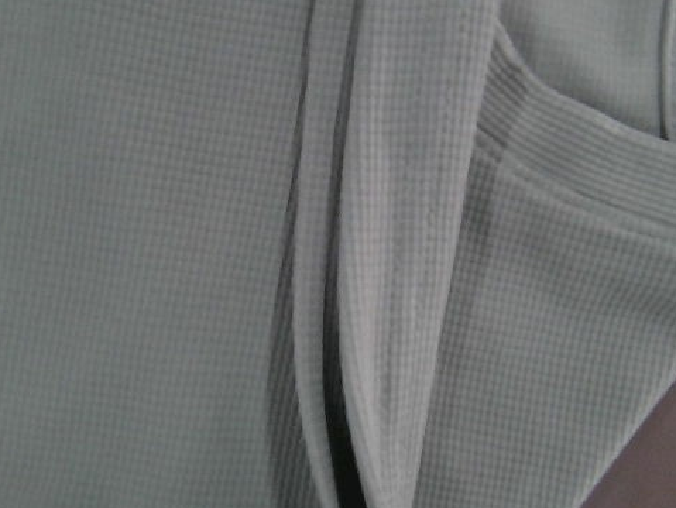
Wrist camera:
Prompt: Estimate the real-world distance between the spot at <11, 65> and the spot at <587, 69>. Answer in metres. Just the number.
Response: 0.131

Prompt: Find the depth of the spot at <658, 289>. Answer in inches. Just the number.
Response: 6.2

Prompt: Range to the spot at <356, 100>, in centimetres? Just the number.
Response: 14.5

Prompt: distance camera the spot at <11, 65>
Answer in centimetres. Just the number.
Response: 14.5

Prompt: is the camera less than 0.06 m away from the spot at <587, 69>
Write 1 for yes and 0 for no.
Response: 0

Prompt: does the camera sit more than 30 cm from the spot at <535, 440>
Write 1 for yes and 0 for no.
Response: 0

